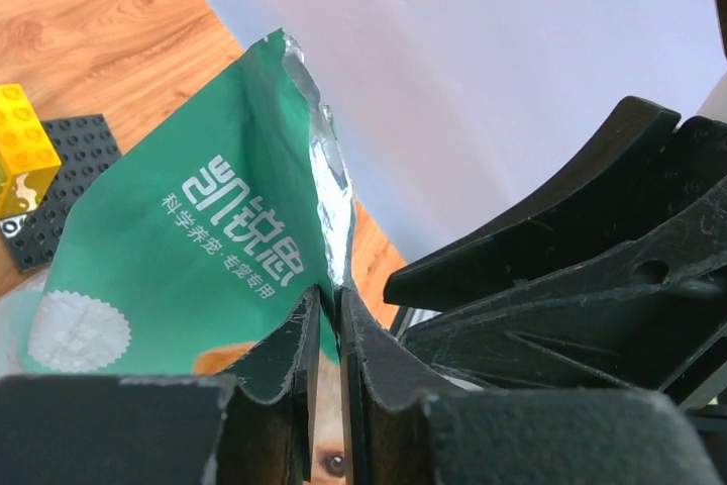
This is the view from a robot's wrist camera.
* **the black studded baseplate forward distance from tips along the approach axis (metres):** 0.27
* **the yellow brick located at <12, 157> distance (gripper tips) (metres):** 0.27
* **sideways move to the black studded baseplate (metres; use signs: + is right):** -0.25
